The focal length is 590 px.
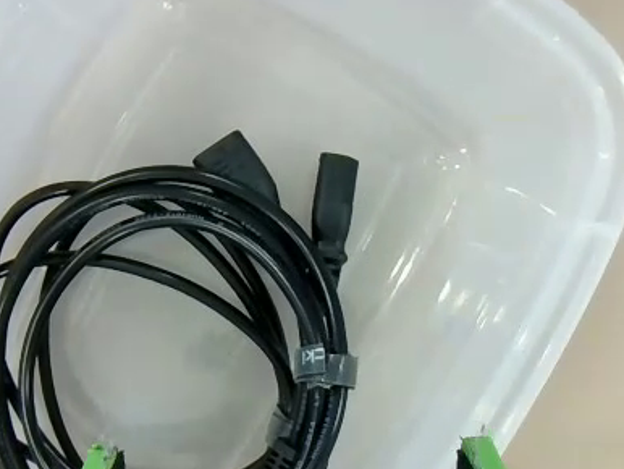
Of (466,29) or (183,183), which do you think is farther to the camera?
(183,183)

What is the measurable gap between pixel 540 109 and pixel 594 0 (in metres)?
0.14

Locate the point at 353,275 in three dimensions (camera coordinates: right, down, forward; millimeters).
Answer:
(18, 18, 260)

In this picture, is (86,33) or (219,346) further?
(219,346)

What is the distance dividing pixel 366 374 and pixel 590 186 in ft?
0.47

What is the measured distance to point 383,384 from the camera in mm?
270

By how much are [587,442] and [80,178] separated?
290mm

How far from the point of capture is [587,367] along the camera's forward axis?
0.924ft

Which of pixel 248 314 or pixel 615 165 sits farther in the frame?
pixel 248 314

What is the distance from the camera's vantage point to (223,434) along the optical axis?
255 millimetres

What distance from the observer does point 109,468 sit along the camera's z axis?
0.394 feet

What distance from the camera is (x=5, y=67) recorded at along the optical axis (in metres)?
0.18

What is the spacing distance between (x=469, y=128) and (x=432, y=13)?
0.08m

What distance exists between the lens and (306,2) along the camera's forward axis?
22.3 centimetres

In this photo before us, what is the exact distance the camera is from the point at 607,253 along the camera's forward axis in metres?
0.16

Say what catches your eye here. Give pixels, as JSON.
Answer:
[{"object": "binned cable", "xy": [319, 333]}]

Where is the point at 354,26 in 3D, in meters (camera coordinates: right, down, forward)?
(0.017, -0.083, 0.223)

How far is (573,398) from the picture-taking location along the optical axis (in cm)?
28.2
